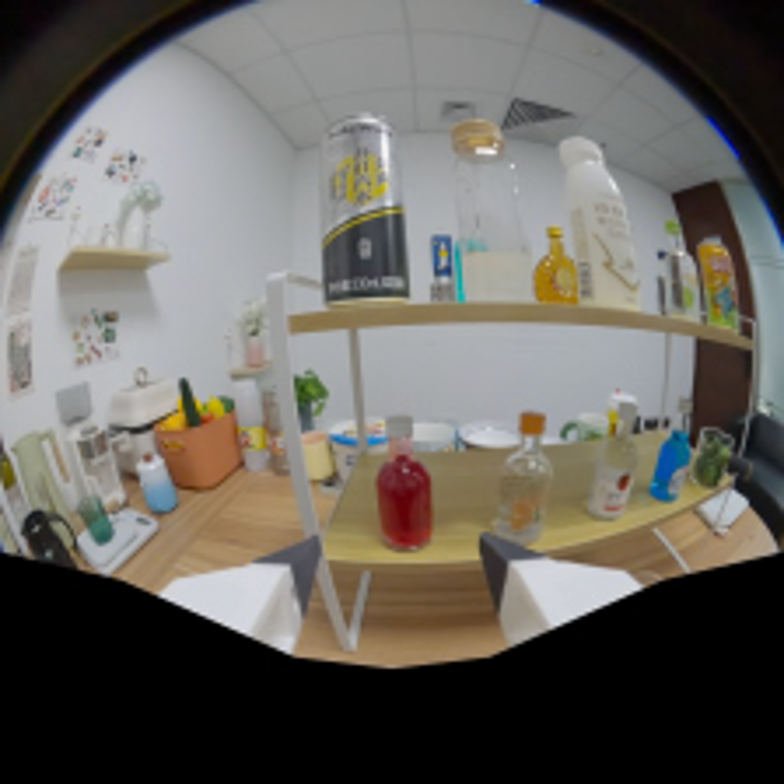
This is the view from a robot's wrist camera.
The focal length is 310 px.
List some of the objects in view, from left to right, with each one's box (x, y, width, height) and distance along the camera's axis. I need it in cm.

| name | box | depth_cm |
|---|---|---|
| orange basket | [154, 413, 88, 77] | 55.4 |
| white bottle | [234, 378, 36, 94] | 63.3 |
| green potted plant | [294, 368, 35, 62] | 138.6 |
| black and silver can | [322, 112, 88, 196] | 16.0 |
| red liquid bottle | [374, 416, 60, 134] | 19.1 |
| clear bottle with orange cap | [452, 119, 80, 182] | 16.1 |
| clear bottle with orange cap | [494, 413, 59, 133] | 18.5 |
| small yellow bottle | [536, 228, 42, 76] | 25.8 |
| white bottle | [560, 136, 80, 176] | 14.8 |
| white bottle | [588, 399, 49, 123] | 18.6 |

